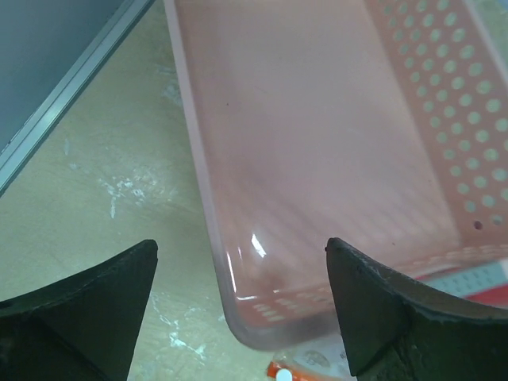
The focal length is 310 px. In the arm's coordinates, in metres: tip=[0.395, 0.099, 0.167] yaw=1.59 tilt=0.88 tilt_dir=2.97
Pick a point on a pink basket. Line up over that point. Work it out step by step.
Pink basket: at (348, 119)
Where the gripper would land: (212, 224)
Gap right in the image ≈ 0.116 m
Gap up in the image ≈ 0.095 m
Image right, in the arm's axes = (cos(yaw), sin(yaw)) = (cos(1.59), sin(1.59)) = (-0.019, 1.000)
Image up, in the arm's axes = (-sin(yaw), cos(yaw)) = (-1.000, -0.019)
Move = gap right × image right + gap up × image up = 0.116 × (-0.019, 1.000) + 0.095 × (-1.000, -0.019) = (-0.097, 0.114) m
New position = tip + move = (0.395, 0.099) + (-0.097, 0.114) = (0.298, 0.213) m
Distance to move = √((-0.097)² + 0.114²) = 0.150 m
Lined up before the move (within 0.02 m)? 0.150 ≥ 0.02, so no
